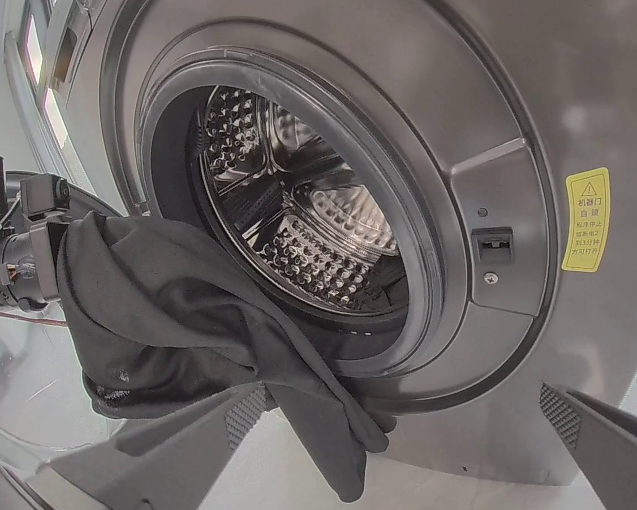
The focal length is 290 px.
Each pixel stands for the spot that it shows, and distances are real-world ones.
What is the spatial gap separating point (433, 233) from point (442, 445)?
32.2cm

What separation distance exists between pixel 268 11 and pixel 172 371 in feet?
0.717

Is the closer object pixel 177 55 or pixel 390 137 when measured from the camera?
pixel 390 137

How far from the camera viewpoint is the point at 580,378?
145mm

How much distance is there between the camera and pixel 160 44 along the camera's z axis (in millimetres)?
182

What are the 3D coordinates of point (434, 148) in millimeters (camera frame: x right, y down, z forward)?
(54, -52, 127)

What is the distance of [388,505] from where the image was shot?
1.334 feet

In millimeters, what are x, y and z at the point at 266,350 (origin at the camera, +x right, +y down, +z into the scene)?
(-43, 75, 232)

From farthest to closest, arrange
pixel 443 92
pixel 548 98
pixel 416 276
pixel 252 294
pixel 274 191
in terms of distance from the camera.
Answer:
pixel 274 191 > pixel 252 294 > pixel 416 276 > pixel 443 92 > pixel 548 98

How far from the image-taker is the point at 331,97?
0.138 metres

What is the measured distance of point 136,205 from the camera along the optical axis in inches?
14.42

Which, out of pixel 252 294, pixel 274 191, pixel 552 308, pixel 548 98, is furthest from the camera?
pixel 274 191

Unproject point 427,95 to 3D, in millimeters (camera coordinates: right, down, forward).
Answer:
(45, -71, 112)

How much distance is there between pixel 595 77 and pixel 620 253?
3.31 inches

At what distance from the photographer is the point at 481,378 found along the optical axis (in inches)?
8.02

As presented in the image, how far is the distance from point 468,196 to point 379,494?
1.782 feet

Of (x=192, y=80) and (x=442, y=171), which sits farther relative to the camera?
(x=192, y=80)

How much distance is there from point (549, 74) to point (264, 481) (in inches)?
29.45

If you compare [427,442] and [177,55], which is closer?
[177,55]

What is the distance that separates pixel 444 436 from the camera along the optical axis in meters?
0.298

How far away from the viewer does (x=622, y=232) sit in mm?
86

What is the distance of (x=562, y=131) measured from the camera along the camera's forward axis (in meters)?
0.082

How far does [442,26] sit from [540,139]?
0.200 feet
